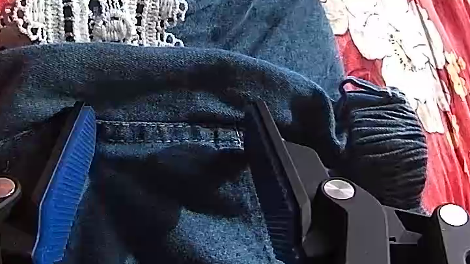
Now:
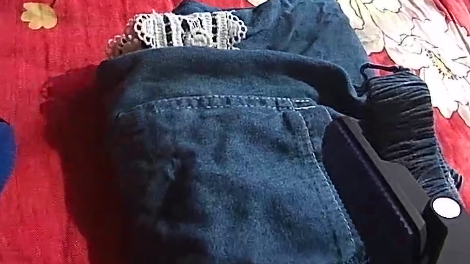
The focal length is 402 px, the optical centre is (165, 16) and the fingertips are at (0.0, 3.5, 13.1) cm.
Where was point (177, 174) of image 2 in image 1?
[78, 246]
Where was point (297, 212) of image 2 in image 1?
out of view
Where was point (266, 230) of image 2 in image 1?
out of view
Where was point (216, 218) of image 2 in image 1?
out of view
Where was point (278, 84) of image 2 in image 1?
[224, 103]
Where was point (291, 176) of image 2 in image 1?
[234, 241]
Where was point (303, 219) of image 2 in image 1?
out of view
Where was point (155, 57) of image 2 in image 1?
[46, 62]
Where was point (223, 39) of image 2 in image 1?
[152, 21]
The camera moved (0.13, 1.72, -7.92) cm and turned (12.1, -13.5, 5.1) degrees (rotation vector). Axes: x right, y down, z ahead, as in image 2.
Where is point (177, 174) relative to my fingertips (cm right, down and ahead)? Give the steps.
Match in image 1: (78, 246)
Lens distortion: too large to triangulate
Depth by eye ≈ 15.6 cm
Right of the camera ≈ 0.5 cm
Down from the camera ≈ 6.5 cm
From the fingertips = (right, down, depth) - fingertips = (0.5, 6.5, 15.6) - (0.0, 3.5, 13.1) = (0.5, 3.0, 2.5) cm
Between the fingers? no
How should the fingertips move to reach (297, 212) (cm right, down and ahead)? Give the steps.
Match in image 1: out of view, so can't triangulate
Depth by eye ≈ 14.3 cm
Right of the camera ≈ 5.3 cm
Down from the camera ≈ 8.0 cm
From the fingertips = (right, down, depth) - fingertips = (5.3, 8.0, 14.3) - (0.0, 3.5, 13.1) = (5.3, 4.5, 1.2) cm
Between the fingers? no
